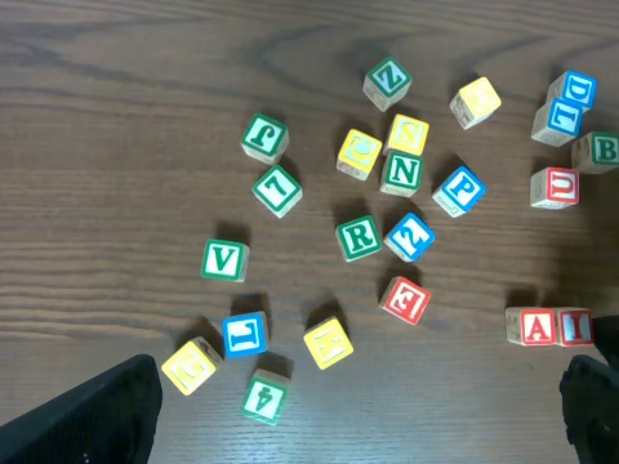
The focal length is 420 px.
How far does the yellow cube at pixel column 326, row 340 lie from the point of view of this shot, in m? 0.331 m.
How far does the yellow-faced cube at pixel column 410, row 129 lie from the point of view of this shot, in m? 0.359 m.
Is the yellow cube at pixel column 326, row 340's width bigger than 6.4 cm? Nope.
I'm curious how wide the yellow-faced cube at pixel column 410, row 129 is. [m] 0.031 m.
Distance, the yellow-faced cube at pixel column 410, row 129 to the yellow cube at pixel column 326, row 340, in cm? 18.9 cm.
